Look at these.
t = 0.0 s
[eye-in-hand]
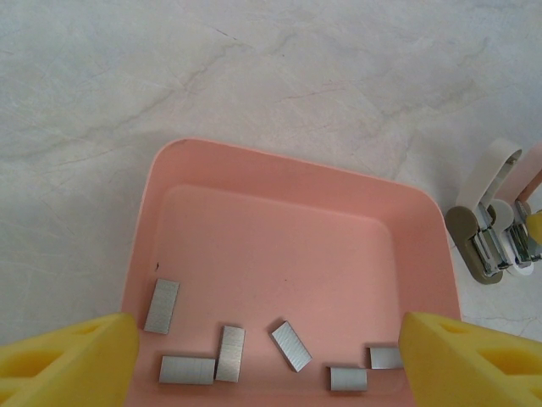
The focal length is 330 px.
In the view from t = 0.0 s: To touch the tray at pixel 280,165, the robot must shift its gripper 0.7 cm right, 0.8 cm up and 11.5 cm forward.
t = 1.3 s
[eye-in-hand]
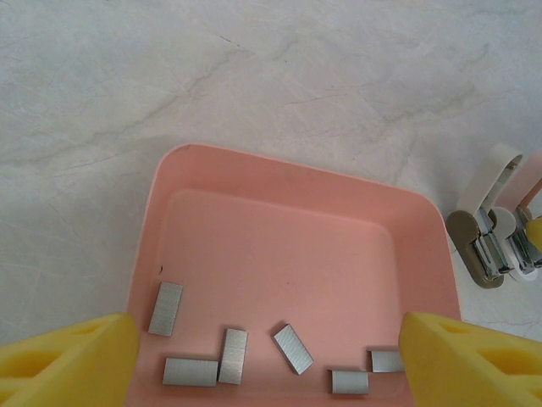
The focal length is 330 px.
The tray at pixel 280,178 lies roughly 12.1 cm from the fingertips.
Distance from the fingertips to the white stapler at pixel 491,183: 22.1 cm.
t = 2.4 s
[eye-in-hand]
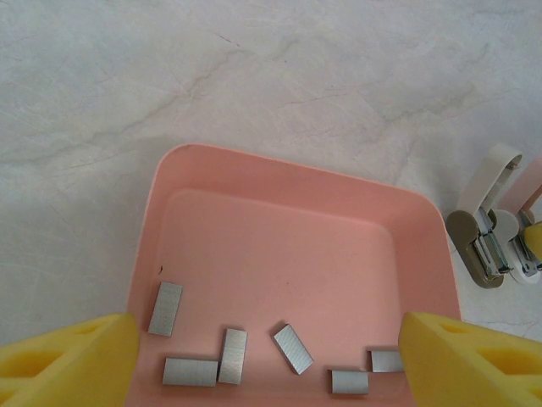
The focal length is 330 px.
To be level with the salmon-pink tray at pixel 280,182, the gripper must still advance 12.3 cm.
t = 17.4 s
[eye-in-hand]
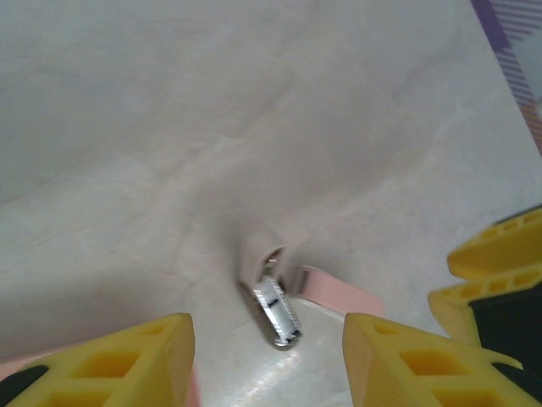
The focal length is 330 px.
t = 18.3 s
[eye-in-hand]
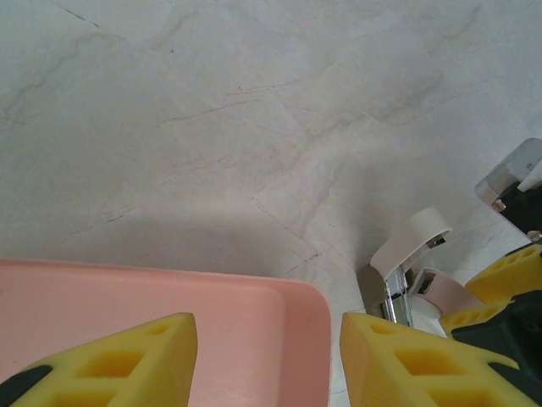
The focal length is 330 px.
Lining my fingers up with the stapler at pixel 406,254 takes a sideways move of 8.0 cm right.
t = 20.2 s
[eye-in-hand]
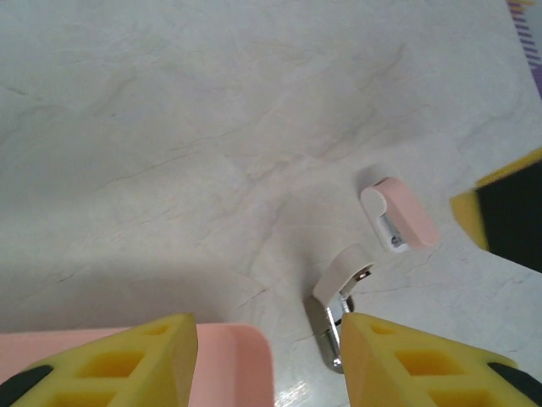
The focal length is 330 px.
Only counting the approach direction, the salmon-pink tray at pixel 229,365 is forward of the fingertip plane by 8.3 cm.
